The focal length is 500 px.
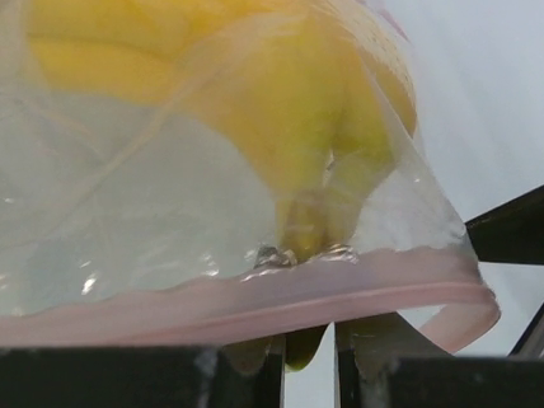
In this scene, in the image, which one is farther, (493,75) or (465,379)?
(493,75)

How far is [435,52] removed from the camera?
36.3 cm

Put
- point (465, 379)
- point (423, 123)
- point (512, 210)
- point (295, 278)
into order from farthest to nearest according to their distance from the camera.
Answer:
1. point (423, 123)
2. point (512, 210)
3. point (295, 278)
4. point (465, 379)

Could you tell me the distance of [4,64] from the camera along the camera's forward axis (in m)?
0.209

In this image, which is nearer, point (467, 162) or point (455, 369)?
point (455, 369)

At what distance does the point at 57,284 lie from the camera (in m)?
0.197

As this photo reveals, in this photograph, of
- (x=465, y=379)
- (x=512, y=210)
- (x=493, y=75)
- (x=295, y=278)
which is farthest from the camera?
(x=493, y=75)

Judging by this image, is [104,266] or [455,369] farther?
[104,266]

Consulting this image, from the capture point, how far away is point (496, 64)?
39.4cm

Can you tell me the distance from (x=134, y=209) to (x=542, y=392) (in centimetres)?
18.7

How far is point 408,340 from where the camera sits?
0.077 meters

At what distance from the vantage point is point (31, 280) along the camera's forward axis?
0.198 meters

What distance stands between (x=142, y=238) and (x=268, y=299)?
111 millimetres

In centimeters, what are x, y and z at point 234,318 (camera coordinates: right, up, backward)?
(-0.7, -2.1, -9.3)

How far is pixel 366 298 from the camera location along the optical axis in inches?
3.90

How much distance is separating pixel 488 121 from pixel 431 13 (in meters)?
0.098

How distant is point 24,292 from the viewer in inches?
7.76

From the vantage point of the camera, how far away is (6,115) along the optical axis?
0.207 metres

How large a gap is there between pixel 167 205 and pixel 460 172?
0.253m

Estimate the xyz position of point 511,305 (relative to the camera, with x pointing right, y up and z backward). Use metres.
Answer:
(0.199, -0.084, -0.392)

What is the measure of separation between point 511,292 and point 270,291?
1.165ft

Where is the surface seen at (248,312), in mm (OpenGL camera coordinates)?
(-4, -20, -95)

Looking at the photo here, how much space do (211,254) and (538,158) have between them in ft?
1.128
